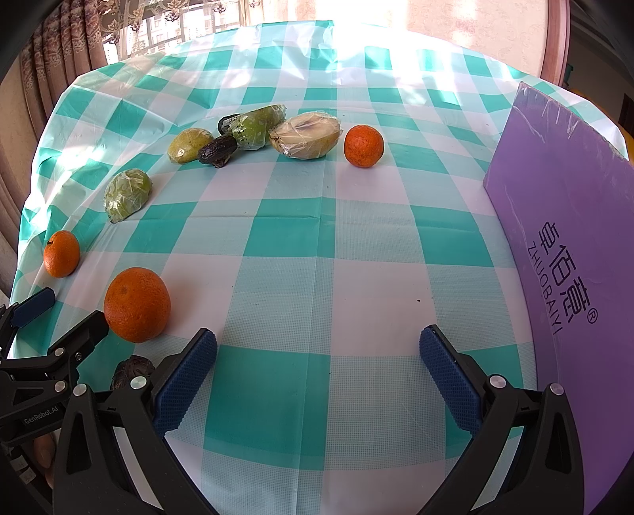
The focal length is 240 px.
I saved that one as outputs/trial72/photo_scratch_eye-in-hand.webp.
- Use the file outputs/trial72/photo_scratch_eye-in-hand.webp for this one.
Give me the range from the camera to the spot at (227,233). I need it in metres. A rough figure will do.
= 0.16
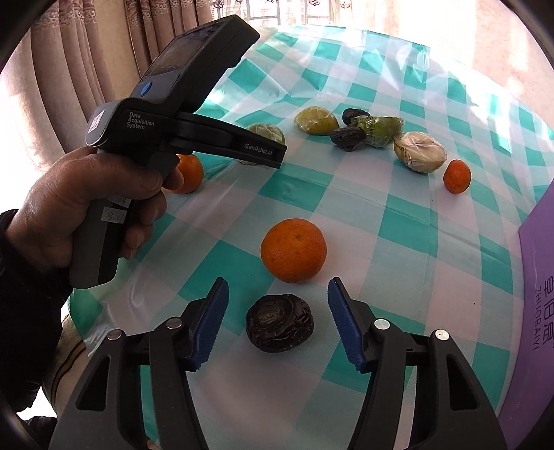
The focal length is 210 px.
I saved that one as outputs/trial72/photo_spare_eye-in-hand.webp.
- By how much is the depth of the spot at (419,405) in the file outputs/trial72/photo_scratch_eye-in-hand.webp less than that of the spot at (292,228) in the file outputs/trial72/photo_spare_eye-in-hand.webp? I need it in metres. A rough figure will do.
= 0.04
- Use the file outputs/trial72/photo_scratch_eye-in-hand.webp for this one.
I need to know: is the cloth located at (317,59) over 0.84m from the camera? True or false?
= False
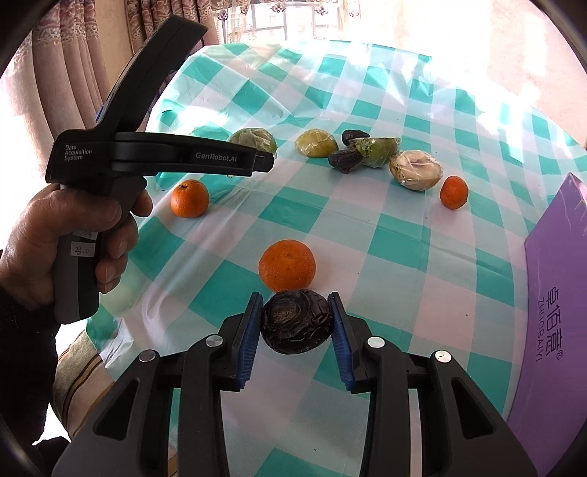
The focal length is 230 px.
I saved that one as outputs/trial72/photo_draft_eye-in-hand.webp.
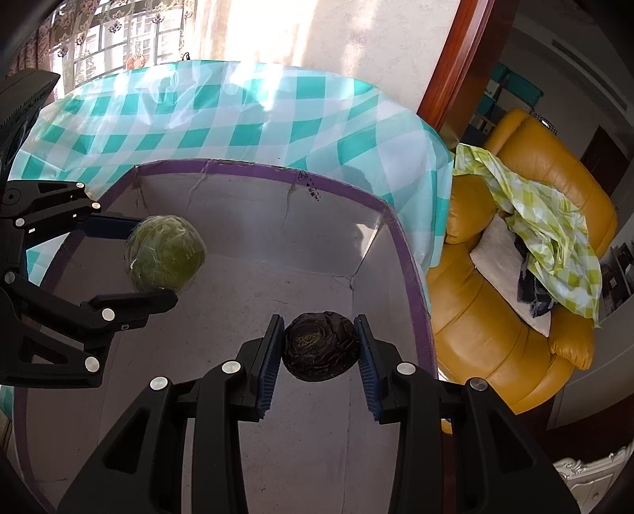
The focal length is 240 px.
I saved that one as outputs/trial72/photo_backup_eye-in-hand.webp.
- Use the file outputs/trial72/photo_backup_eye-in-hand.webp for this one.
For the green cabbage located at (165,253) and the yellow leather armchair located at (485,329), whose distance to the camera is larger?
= yellow leather armchair
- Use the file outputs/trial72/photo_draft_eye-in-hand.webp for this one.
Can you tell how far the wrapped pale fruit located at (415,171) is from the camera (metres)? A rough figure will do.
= 0.22
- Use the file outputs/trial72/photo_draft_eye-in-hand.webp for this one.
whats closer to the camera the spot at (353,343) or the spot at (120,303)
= spot at (353,343)
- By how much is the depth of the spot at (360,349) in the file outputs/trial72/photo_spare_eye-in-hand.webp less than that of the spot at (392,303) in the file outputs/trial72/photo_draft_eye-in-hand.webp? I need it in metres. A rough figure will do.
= 0.09
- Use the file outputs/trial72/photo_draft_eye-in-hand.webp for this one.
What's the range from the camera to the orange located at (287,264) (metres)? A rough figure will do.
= 0.15
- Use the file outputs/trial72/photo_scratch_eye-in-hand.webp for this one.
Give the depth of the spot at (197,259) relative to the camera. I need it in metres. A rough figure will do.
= 0.14
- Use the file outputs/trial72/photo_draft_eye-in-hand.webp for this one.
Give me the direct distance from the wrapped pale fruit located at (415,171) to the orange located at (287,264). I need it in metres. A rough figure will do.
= 0.18
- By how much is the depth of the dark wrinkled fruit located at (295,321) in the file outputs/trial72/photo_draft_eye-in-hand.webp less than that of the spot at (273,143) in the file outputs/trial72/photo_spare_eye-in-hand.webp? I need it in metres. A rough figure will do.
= 0.04
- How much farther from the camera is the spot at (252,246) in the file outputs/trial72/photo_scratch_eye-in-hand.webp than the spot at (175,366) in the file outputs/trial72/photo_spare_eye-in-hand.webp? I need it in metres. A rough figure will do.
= 0.10
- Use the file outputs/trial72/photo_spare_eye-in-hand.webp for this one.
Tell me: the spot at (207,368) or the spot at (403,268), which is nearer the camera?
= spot at (207,368)
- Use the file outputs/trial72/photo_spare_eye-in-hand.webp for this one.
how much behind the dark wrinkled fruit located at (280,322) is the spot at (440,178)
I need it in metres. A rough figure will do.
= 0.09
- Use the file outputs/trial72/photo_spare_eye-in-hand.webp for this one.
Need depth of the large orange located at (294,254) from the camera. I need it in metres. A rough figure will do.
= 0.12
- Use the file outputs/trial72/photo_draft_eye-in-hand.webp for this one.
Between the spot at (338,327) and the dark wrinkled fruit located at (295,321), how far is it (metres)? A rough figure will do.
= 0.02
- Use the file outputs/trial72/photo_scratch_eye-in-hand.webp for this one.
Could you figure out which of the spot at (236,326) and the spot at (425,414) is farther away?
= spot at (236,326)
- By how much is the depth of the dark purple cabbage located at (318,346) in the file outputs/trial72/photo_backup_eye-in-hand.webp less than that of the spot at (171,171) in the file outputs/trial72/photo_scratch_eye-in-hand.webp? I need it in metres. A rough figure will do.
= 0.12
